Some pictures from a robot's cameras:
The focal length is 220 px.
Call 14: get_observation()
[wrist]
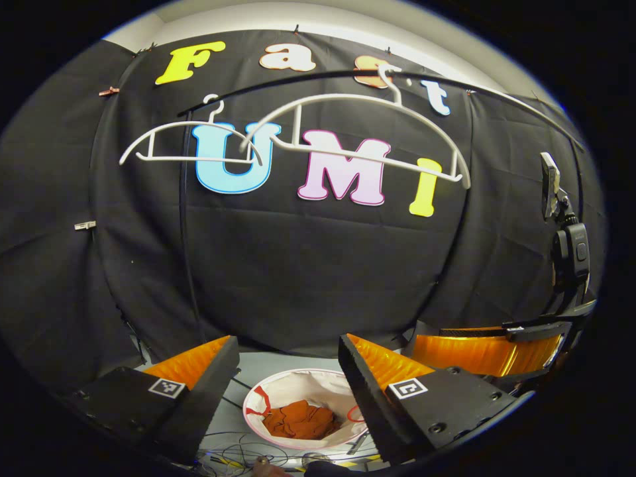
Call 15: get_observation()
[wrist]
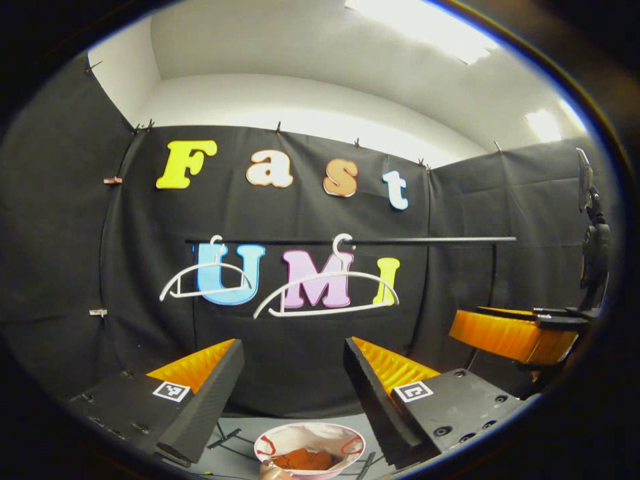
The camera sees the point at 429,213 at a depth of 43.7 in.
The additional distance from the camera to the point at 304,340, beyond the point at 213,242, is 13.0 in.
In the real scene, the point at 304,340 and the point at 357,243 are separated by 28.4 in, point to point.
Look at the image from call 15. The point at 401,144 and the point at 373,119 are 14.2 in apart.
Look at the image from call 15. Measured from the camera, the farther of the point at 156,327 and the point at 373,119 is the point at 373,119.
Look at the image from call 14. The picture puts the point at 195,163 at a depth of 25.0 in.
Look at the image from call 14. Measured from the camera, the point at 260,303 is 34.5 in away.
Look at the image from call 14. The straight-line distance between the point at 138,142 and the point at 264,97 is 23.8 in.
